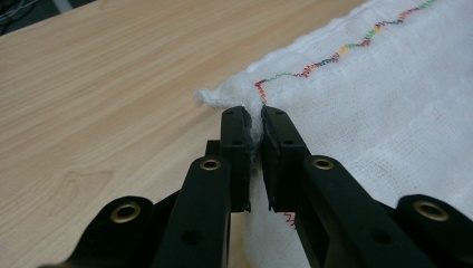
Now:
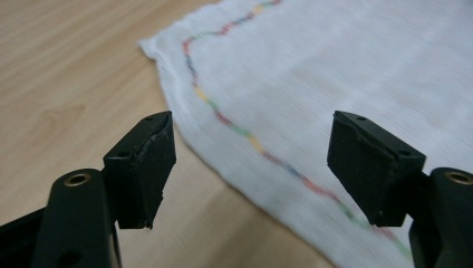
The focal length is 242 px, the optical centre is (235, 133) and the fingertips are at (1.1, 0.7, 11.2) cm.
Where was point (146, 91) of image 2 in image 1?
[184, 160]
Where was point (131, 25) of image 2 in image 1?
[173, 78]
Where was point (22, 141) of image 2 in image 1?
[38, 208]
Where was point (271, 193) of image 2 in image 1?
out of view
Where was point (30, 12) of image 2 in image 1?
[69, 54]
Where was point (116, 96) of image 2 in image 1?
[149, 163]
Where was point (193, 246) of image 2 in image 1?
out of view
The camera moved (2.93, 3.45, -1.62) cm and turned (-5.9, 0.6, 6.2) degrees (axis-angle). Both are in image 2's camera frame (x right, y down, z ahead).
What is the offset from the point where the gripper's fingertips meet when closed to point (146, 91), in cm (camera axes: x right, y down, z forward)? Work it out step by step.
Same point in image 1: (184, 160)
Lens distortion: small
Without the rotation = (184, 160) rotated by (5.9, -0.6, -6.2) degrees = (184, 140)
Disparity in y = 140 − 91 = 49 px
Pixels from centre = 140 − 133 = 7 px
Depth = (focal length × move down − pixels from centre × move ahead) / disparity = (242 × 3.45 − 7 × (-1.62)) / 49 = (834.9 − (-11.34)) / 49 = 846.24 / 49 = 17.3 cm
Right of the camera = (x − centre x) × depth / focal length = (146 − 235) × 17.3 / 242 = -6.4 cm
Down from the camera = (y − centre y) × depth / focal length = (91 − 133) × 17.3 / 242 = -3.0 cm
Offset = (right, down, depth) − fingertips = (-6.4, -3.0, 17.3) − (1.1, 0.7, 11.2) = (-7.5, -3.7, 6.1) cm
Would closing now pinch that exact spot? no
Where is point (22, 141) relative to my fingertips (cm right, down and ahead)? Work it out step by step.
Same point in image 1: (38, 208)
Lens distortion: small
Without the rotation = (38, 208) rotated by (5.9, -0.6, -6.2) degrees = (48, 202)
Disparity in y = 202 − 141 = 61 px
Pixels from centre = 202 − 133 = 69 px
Depth = (focal length × move down − pixels from centre × move ahead) / disparity = (242 × 3.45 − 69 × (-1.62)) / 61 = (834.9 − (-111.78)) / 61 = 946.68 / 61 = 15.5 cm
Right of the camera ≈ -13.8 cm
Down from the camera ≈ 0.5 cm
Offset = (right, down, depth) − fingertips = (-13.8, 0.5, 15.5) − (1.1, 0.7, 11.2) = (-14.9, -0.2, 4.3) cm
Would closing now pinch that exact spot? no
